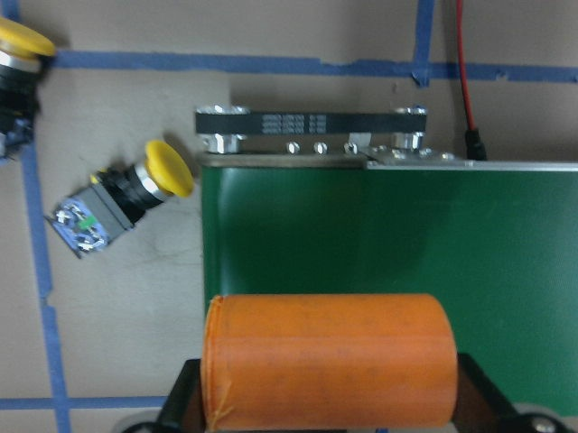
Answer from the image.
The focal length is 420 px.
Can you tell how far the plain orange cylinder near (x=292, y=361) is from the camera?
0.13 m.
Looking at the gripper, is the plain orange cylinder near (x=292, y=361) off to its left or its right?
Left.
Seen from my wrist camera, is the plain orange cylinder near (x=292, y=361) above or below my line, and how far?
Up 0.02 m.
